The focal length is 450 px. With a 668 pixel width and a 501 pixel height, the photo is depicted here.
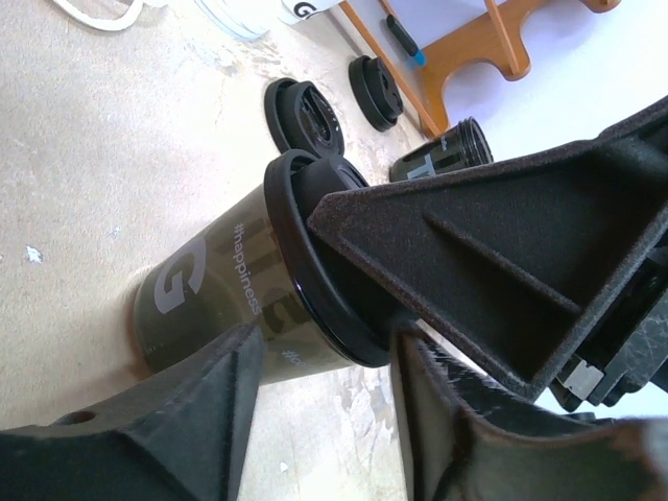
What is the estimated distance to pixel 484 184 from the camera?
0.394ft

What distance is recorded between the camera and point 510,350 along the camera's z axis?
111mm

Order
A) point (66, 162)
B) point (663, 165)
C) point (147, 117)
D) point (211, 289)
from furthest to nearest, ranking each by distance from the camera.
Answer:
point (147, 117), point (66, 162), point (211, 289), point (663, 165)

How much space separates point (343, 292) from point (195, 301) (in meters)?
0.061

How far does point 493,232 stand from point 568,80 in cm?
66.8

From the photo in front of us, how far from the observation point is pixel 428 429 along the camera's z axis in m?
0.104

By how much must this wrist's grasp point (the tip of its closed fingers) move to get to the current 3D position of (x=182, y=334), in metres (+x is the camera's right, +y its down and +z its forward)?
(-0.056, 0.006, 0.026)

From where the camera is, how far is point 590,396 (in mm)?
114

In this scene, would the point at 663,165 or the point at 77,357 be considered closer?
the point at 663,165

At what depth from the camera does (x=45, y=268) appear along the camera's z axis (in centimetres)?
17.6

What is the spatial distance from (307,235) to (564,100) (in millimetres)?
668

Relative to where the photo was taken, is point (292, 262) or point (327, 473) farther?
point (327, 473)

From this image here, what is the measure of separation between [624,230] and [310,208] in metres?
0.090

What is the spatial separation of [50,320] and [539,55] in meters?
0.732

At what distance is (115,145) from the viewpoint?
0.219 m

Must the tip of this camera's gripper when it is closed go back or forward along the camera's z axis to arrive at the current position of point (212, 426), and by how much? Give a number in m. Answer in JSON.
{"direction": "back", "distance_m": 0.046}

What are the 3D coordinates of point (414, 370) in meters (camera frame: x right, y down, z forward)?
(0.021, 0.031, 0.117)

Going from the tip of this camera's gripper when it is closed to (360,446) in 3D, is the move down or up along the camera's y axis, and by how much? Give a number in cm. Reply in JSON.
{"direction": "down", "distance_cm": 11.3}

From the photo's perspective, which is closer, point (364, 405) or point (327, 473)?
point (327, 473)

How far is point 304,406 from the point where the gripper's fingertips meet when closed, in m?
0.149

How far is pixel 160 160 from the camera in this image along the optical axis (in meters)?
0.240

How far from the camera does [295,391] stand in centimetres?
27.6

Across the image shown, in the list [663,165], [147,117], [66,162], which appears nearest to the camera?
[663,165]

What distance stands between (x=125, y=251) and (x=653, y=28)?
2.385ft

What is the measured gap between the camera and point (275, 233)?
14.3cm

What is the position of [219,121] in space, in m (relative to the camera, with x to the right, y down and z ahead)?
(-0.073, -0.083, 0.291)

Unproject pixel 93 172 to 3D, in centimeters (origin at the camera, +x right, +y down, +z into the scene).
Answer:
(-10.8, -3.5, 20.5)
